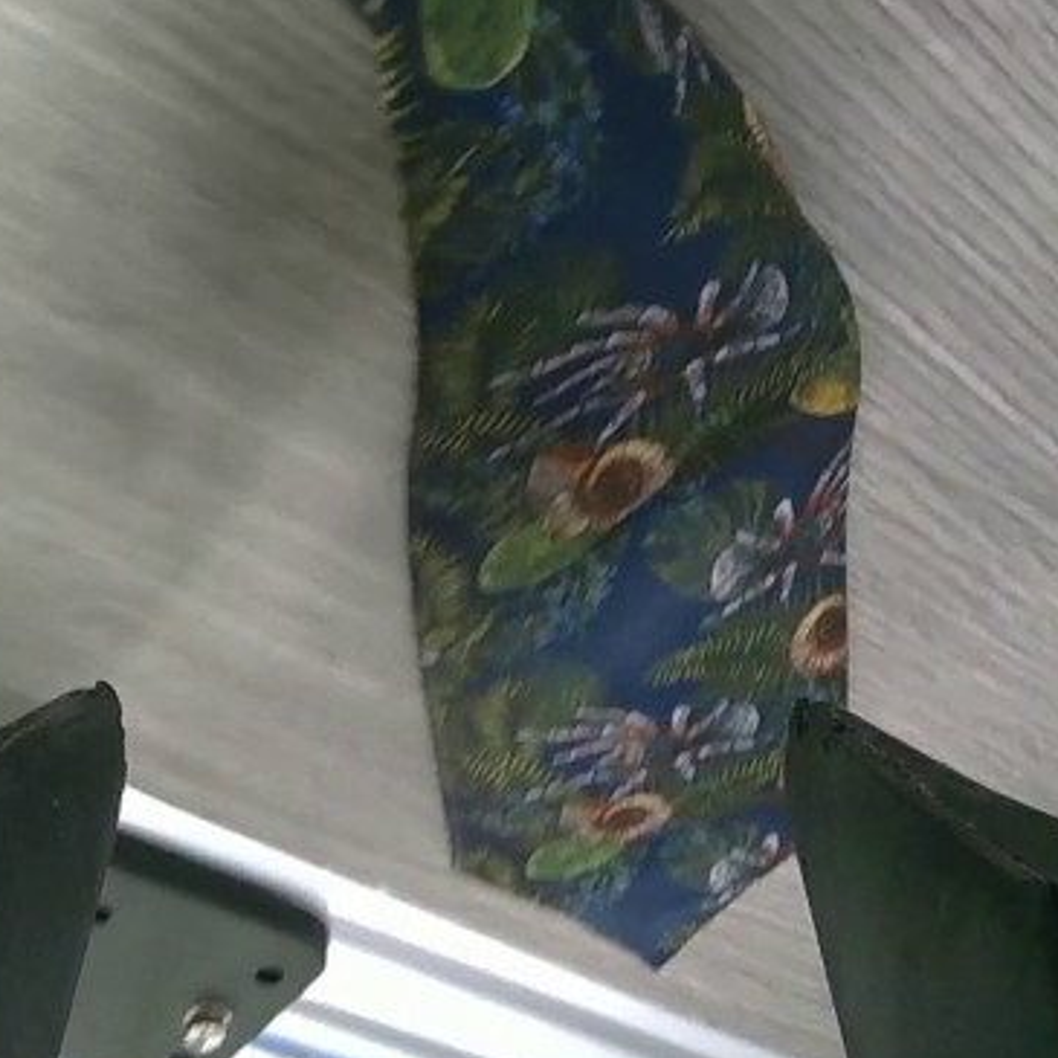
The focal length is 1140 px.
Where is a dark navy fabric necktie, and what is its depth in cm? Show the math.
Position in the image: (636, 384)
Edges: (412, 435), (855, 332)
Size in the image = √((855 − 412)² + (435 − 332)²) = 455 px
Actual size ≈ 6.7 cm
Distance = focal length × actual size ÷ size in the image = 1140 × 6.7 ÷ 455 = 16.8 cm
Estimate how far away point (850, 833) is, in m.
0.124
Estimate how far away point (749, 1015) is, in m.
0.282
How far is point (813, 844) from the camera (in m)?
0.138
